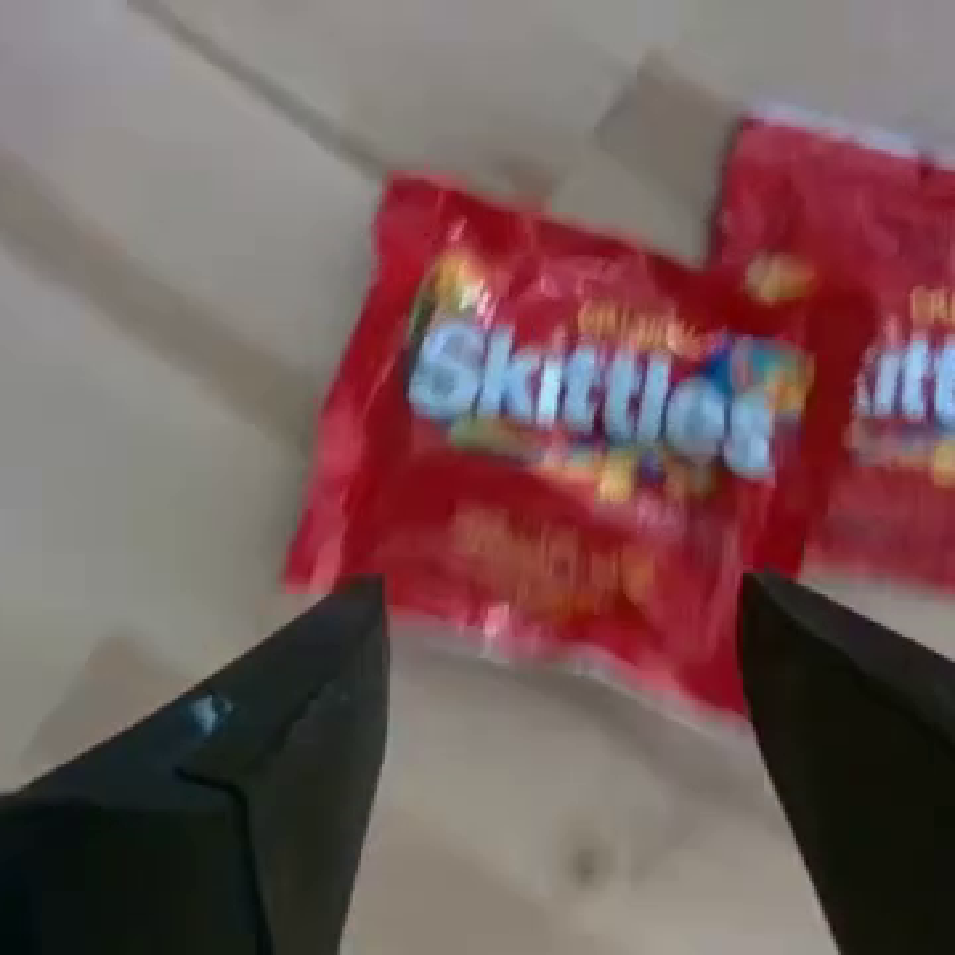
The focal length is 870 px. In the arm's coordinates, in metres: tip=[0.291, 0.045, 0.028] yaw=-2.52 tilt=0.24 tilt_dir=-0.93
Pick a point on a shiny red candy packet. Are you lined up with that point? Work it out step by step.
Shiny red candy packet: at (582, 412)
Going straight down, the gripper lands at: (569, 561)
Offset right in the picture ≈ 0.002 m
Offset up in the picture ≈ 0.025 m
Picture right, in the arm's axes = (cos(yaw), sin(yaw)) = (cos(-2.52), sin(-2.52)) = (-0.813, -0.582)
Picture up, in the arm's axes = (-sin(yaw), cos(yaw)) = (0.582, -0.813)
Move = offset right · picture right + offset up · picture up = 0.002 · (-0.813, -0.582) + 0.025 · (0.582, -0.813) = (0.013, -0.021) m
New position = tip + move = (0.291, 0.045) + (0.013, -0.021) = (0.304, 0.024) m
Length of the move = √(0.013² + (-0.021)²) = 0.025 m
Lined up (within 0.02 m)? 0.025 ≥ 0.02, so no
